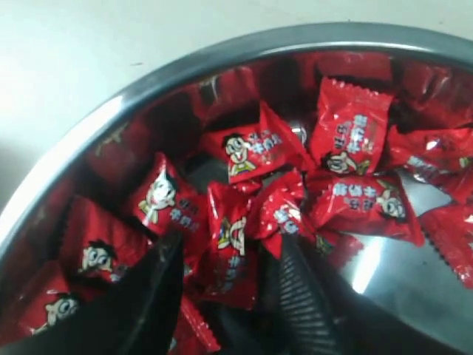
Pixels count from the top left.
[request] From the camera's view, to reach the red candy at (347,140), which way must the bowl at (188,97) travel horizontally?
[reply] right
[request] Is the 1.1cm finger gap too small to fit the red candy?
[reply] yes
